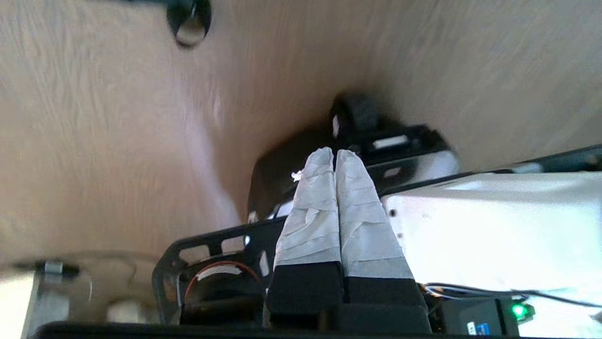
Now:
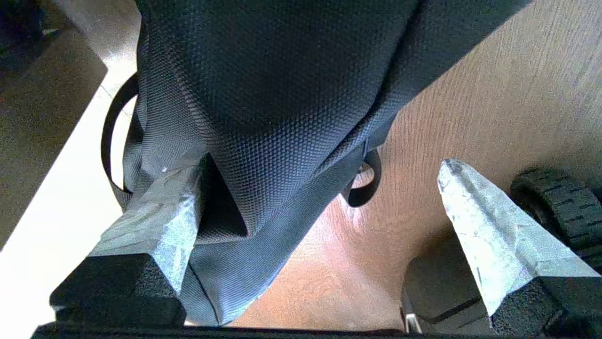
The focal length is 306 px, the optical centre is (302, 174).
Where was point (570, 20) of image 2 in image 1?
out of view
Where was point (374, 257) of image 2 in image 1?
[230, 160]
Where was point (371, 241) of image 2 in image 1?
[228, 139]
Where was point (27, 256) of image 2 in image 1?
out of view
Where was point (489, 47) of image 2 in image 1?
out of view
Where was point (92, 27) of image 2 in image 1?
out of view
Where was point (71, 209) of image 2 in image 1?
out of view
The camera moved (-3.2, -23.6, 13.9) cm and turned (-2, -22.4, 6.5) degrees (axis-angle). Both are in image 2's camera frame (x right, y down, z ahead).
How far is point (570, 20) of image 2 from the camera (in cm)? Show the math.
Same point in image 1: out of view, so can't triangulate
Depth by eye ≈ 32.5 cm
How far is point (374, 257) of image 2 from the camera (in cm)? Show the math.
Same point in image 1: (230, 160)
Lens distortion: small
With the camera's turn undone = (230, 160) rotated by (2, 22.4, -6.5) degrees = (349, 151)
Parallax in y = 151 - 257 = -106 px
Pixels from centre = 151 - 174 = -23 px
Depth = (focal length * move down - pixels from centre * move ahead) / parallax = (306 * (-23.6) - (-23) * 13.9) / (-106) = (-7221.6 - (-319.7)) / (-106) = -6901.9 / (-106) = 65.1 cm
